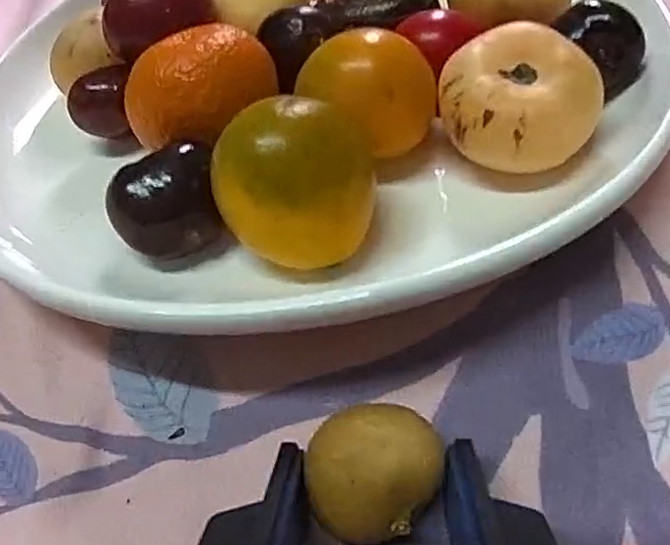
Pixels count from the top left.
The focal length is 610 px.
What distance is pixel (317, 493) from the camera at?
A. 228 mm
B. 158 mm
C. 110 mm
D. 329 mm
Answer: C. 110 mm
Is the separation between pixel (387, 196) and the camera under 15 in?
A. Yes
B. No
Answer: A. Yes
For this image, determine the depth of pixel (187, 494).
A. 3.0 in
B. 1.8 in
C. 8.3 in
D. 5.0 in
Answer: D. 5.0 in
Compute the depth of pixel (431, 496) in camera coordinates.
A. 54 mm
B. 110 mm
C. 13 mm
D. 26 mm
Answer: B. 110 mm
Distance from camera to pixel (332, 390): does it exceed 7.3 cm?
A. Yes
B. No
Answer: A. Yes
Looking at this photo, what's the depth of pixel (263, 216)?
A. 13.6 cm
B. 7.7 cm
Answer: A. 13.6 cm
